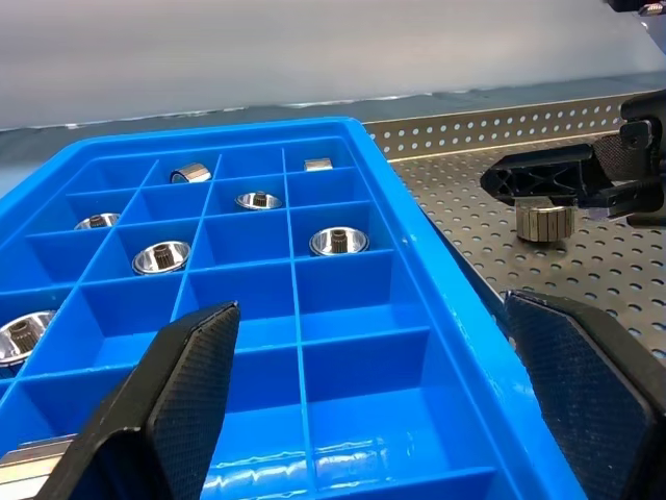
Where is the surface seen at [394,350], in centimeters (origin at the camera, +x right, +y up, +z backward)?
(2.3, -3.8, -15.9)

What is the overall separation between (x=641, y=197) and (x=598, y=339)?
18.9cm

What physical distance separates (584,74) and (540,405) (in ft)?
2.305

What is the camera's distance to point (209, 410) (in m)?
0.081

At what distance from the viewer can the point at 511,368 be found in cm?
12.1

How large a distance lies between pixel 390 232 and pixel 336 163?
0.448 ft

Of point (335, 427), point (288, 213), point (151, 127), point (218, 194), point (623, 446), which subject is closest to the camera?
point (623, 446)

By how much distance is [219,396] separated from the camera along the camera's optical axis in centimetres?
8.7

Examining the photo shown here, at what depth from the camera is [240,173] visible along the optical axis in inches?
12.64

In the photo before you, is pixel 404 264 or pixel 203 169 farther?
pixel 203 169

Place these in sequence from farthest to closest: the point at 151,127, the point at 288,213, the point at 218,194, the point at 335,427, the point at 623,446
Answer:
1. the point at 151,127
2. the point at 218,194
3. the point at 288,213
4. the point at 335,427
5. the point at 623,446

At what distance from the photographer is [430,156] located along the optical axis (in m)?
0.452

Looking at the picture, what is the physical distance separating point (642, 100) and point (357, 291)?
0.561 feet

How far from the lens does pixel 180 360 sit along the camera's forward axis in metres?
0.071

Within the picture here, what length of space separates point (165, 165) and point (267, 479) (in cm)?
24.9

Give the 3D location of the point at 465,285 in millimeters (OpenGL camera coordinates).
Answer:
(49, -13, -156)

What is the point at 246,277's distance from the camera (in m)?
0.198

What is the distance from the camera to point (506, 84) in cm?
62.0

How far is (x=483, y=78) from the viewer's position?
0.611 meters

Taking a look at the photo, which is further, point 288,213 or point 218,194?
point 218,194

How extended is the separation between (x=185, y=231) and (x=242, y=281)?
6.1 cm

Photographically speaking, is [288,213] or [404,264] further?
[288,213]

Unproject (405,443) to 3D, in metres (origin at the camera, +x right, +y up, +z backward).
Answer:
(0.026, -0.073, -0.155)
